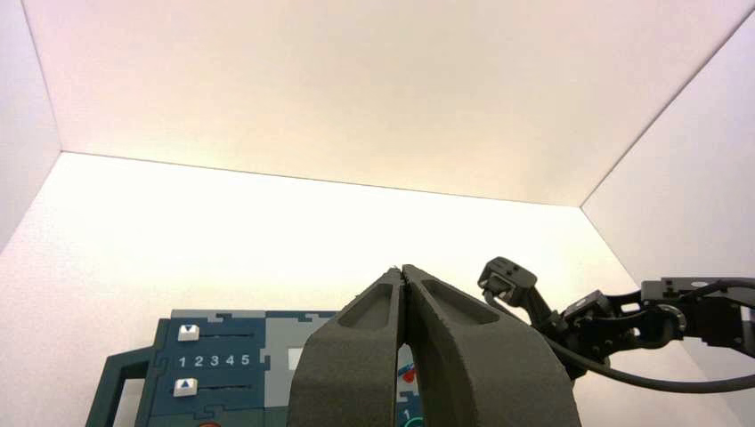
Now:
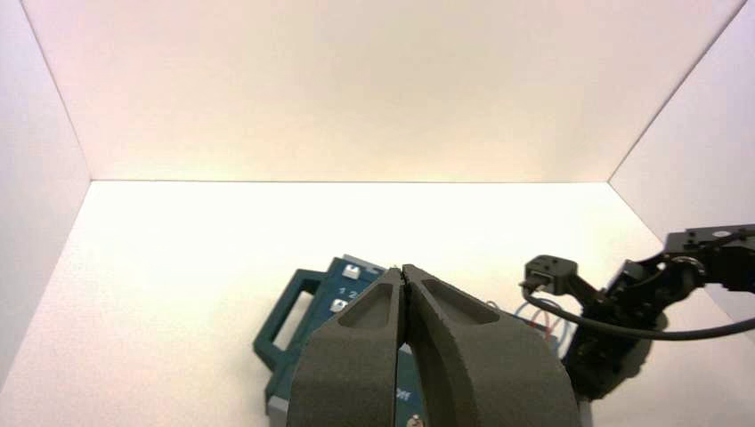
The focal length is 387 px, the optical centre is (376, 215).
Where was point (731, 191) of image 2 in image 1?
[693, 226]
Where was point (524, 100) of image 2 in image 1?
[510, 120]
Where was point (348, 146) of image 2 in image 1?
[334, 145]
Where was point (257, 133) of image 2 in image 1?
[244, 122]
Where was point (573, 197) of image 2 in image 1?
[548, 218]
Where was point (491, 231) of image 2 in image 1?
[468, 244]
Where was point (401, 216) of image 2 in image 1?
[380, 221]
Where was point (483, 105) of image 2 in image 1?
[471, 119]
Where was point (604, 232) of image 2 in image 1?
[574, 255]
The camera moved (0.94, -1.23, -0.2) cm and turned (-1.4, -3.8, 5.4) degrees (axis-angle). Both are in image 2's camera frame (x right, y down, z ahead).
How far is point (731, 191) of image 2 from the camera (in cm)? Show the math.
In image 1: (693, 226)
Lens distortion: small
Without the rotation = (693, 226) rotated by (1.4, 3.8, -5.4) degrees = (738, 184)
Parallax in x = 738 - 731 = 7 px, too small to triangulate
Estimated depth: about 68.2 cm
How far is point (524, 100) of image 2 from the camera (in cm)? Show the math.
In image 1: (510, 120)
Lens distortion: small
Without the rotation = (510, 120) rotated by (1.4, 3.8, -5.4) degrees = (530, 94)
Parallax in x = 530 - 524 = 6 px, too small to triangulate
Estimated depth: about 73.2 cm
